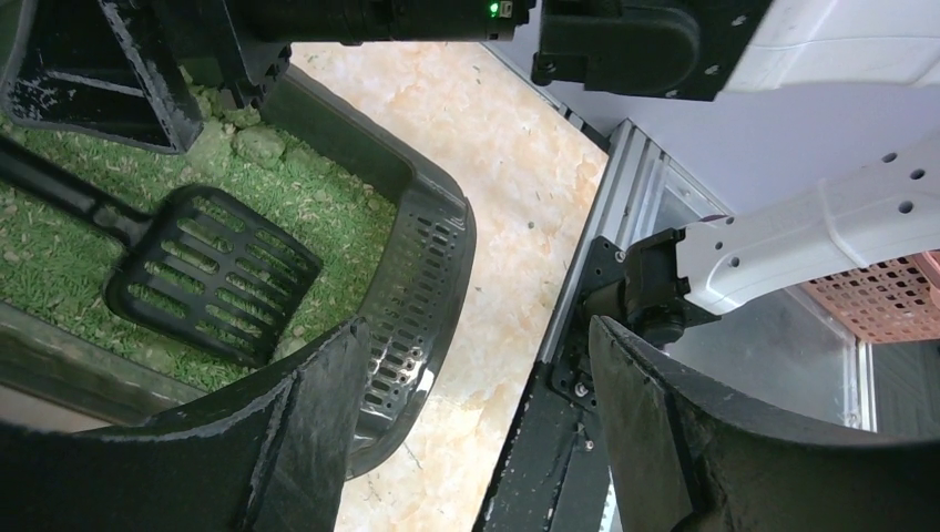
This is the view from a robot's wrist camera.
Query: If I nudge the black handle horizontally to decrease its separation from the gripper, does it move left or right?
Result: Right.
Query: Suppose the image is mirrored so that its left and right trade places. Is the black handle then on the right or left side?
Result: Right.
